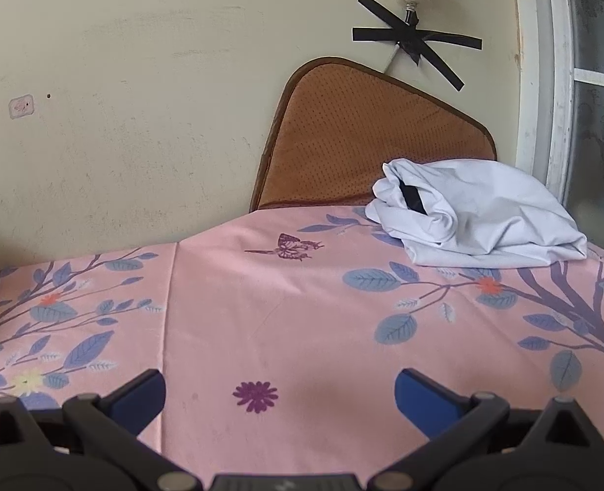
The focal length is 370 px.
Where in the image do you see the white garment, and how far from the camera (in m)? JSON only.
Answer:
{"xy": [472, 220], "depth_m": 0.342}

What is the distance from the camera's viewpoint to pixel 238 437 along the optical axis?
0.572 ft

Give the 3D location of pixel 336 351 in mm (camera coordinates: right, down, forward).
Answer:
(23, 70, 236)

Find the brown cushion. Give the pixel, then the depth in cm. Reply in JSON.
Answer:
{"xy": [354, 145], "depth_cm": 46.3}

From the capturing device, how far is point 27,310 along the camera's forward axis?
0.988 feet

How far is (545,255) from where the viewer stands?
30.6 cm

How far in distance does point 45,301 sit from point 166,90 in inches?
10.69

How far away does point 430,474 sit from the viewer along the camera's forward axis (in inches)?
2.30

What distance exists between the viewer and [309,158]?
452 mm

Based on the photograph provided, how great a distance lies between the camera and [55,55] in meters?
0.313

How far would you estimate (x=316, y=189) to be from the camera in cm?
46.8

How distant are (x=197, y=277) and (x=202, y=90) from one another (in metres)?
0.221

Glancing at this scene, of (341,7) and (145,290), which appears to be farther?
(341,7)

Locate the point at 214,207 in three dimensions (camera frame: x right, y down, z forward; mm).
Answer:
(-109, -50, 454)

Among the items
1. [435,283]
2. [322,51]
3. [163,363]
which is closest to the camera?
[163,363]

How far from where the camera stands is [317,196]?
471mm

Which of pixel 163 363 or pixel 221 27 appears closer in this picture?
pixel 163 363

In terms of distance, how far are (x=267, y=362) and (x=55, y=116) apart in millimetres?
371

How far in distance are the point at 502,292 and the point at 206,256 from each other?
0.984ft
